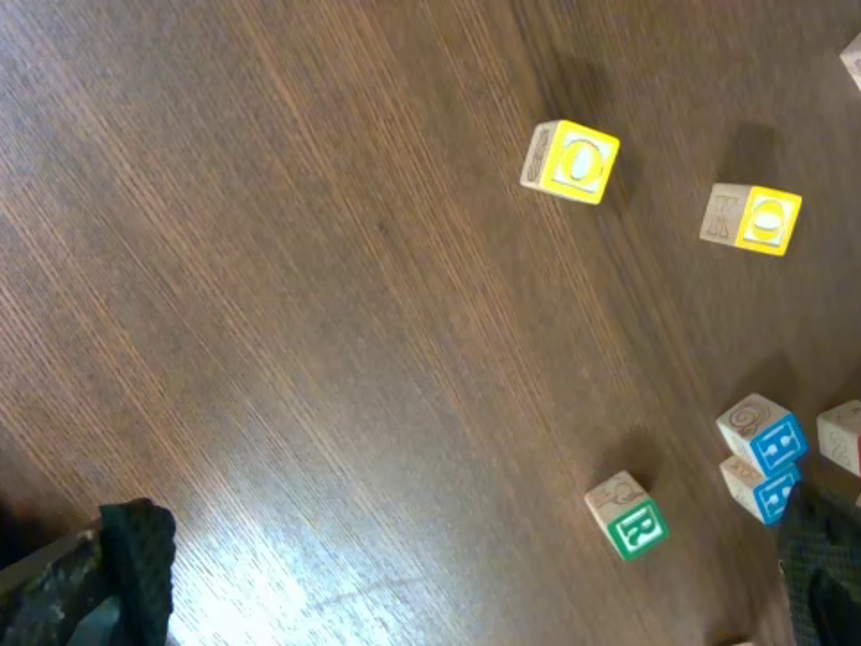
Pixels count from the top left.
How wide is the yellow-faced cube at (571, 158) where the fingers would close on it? 39 mm.
